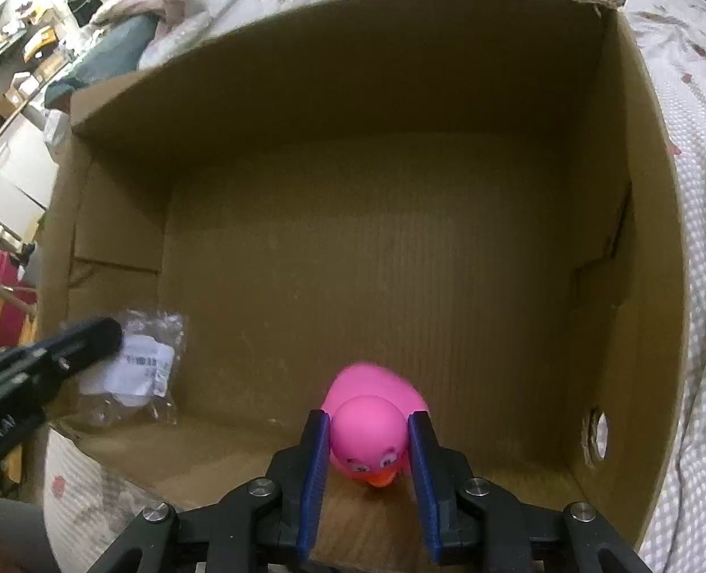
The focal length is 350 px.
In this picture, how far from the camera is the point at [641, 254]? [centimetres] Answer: Approx. 8.1 centimetres.
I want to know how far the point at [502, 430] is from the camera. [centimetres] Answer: Approx. 15.0 centimetres.
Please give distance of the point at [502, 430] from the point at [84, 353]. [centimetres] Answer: Approx. 20.5 centimetres.
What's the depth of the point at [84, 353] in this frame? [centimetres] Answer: Approx. 12.6 centimetres.
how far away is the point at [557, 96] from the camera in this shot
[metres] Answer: Approx. 0.125 metres.
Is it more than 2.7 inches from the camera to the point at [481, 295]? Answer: Yes.
